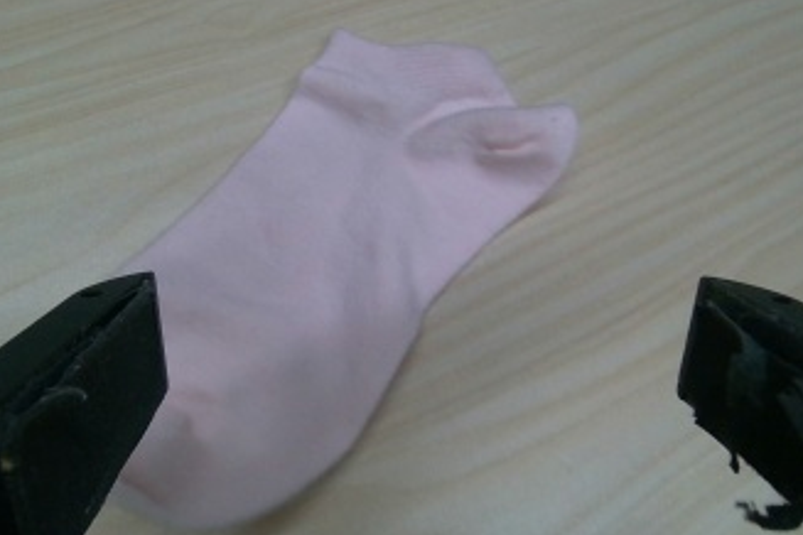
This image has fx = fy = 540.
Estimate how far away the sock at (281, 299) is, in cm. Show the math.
Actual size: about 18.2 cm
Edges: (127, 501), (474, 49)
Size in the image = sqrt((474 - 127)^2 + (501 - 49)^2) = 570 px
Depth = focal length * actual size / size in the image = 540 * 18.2 / 570 = 17.2 cm
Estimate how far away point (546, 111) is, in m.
0.180
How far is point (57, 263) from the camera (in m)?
0.154
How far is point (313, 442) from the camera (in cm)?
14.9
